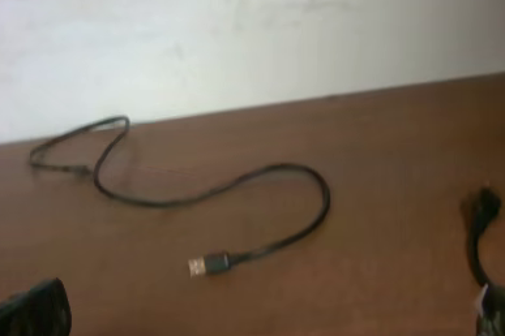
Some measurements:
Query: What distance separates the connector at pixel [212, 265] from the camera?
Result: Around 34.4 centimeters.
Query: Please say if the connector at pixel [212, 265] is on the left or right of the tool.
Result: From what I can see, left.
